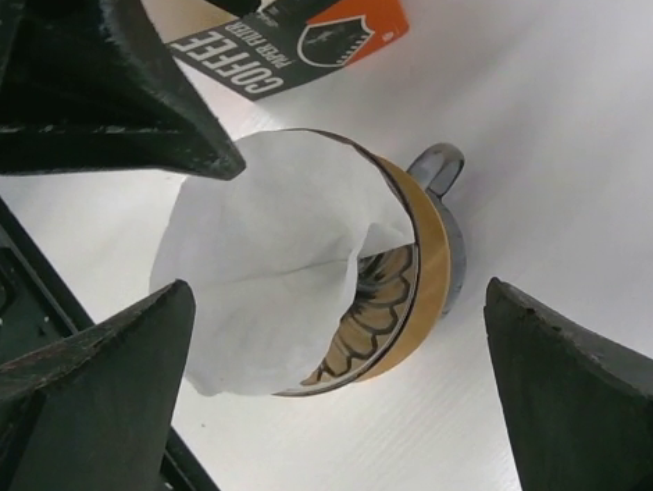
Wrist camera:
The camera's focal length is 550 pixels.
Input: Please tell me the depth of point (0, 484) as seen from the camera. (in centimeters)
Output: 6.9 cm.
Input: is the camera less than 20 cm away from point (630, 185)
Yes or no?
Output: No.
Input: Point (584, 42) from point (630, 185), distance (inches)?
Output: 3.9 in.
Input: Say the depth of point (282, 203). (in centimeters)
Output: 23.1 cm.
